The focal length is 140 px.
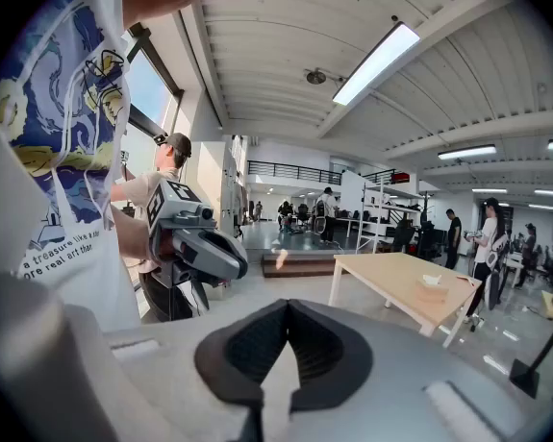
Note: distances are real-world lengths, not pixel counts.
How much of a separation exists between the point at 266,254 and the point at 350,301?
4.749 ft

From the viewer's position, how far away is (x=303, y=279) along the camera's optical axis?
1968 mm

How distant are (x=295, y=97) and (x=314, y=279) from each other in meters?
2.496

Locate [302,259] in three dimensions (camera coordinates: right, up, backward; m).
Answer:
(0.437, -0.662, -2.378)

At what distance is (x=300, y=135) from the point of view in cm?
217.2

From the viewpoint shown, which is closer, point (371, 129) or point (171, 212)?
point (171, 212)

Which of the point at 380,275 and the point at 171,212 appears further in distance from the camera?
the point at 380,275

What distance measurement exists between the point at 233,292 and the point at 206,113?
6.750 ft

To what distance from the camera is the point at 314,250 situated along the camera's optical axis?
2.631 metres

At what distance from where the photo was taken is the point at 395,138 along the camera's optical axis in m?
1.855

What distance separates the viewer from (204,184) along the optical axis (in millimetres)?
1219

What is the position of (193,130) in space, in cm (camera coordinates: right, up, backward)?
(-80.8, 88.0, -119.6)

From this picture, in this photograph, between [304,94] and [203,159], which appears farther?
[304,94]

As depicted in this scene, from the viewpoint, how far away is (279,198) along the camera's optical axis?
215.20 inches

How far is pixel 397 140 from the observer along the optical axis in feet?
6.206

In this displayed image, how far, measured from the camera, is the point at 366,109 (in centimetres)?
141.3

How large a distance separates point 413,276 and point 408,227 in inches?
65.66

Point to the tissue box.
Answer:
(432, 287)
